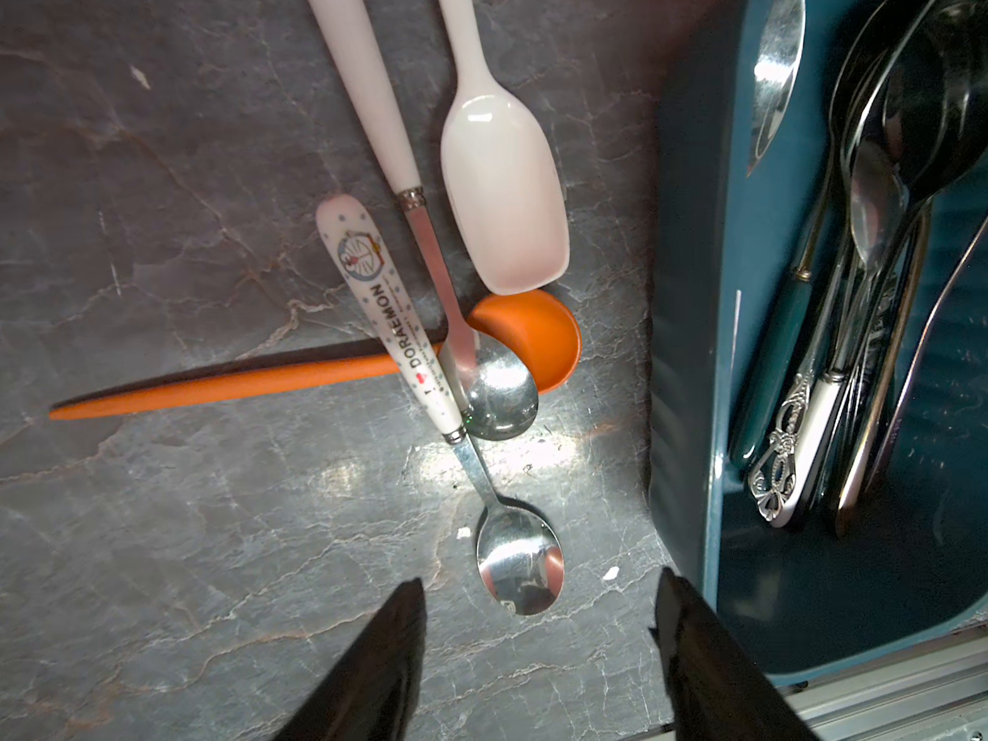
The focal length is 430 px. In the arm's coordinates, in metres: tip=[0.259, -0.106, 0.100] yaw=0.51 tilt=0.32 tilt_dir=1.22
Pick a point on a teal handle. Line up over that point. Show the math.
Teal handle: pixel (768, 371)
Where the gripper would land: (492, 436)
Offset right in the image ~ 0.125 m
Offset up in the image ~ 0.018 m
Image right, in the arm's axes = (cos(yaw), sin(yaw)) = (cos(0.51), sin(0.51)) = (0.873, 0.488)
Image up, in the arm's axes = (-sin(yaw), cos(yaw)) = (-0.488, 0.873)
Move = offset right * image right + offset up * image up = 0.125 * (0.873, 0.488) + 0.018 * (-0.488, 0.873) = (0.100, 0.077) m
Goal = tip + move = (0.259, -0.106) + (0.100, 0.077) = (0.359, -0.029) m
Distance to move = sqrt(0.100**2 + 0.077**2) = 0.126 m
Already lined up (within 0.02 m)? 0.126 >= 0.02, so no
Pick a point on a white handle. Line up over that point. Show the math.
White handle: pixel (352, 240)
Where the gripper would land: (492, 436)
Offset right in the image ~ -0.042 m
Offset up in the image ~ 0.073 m
Image right, in the arm's axes = (cos(yaw), sin(yaw)) = (cos(0.51), sin(0.51)) = (0.873, 0.488)
Image up, in the arm's axes = (-sin(yaw), cos(yaw)) = (-0.488, 0.873)
Move = offset right * image right + offset up * image up = -0.042 * (0.873, 0.488) + 0.073 * (-0.488, 0.873) = (-0.072, 0.043) m
Goal = tip + move = (0.259, -0.106) + (-0.072, 0.043) = (0.187, -0.063) m
Distance to move = sqrt((-0.072)**2 + 0.043**2) = 0.084 m
Already lined up (within 0.02 m)? 0.084 >= 0.02, so no
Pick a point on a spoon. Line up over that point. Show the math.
Spoon: pixel (520, 560)
Where the gripper would land: (492, 436)
Offset right in the image ~ 0.009 m
Offset up in the image ~ -0.051 m
Image right, in the arm's axes = (cos(yaw), sin(yaw)) = (cos(0.51), sin(0.51)) = (0.873, 0.488)
Image up, in the arm's axes = (-sin(yaw), cos(yaw)) = (-0.488, 0.873)
Move = offset right * image right + offset up * image up = 0.009 * (0.873, 0.488) + (-0.051) * (-0.488, 0.873) = (0.033, -0.040) m
Goal = tip + move = (0.259, -0.106) + (0.033, -0.040) = (0.292, -0.146) m
Distance to move = sqrt(0.033**2 + (-0.040)**2) = 0.052 m
Already lined up (within 0.02 m)? 0.052 >= 0.02, so no
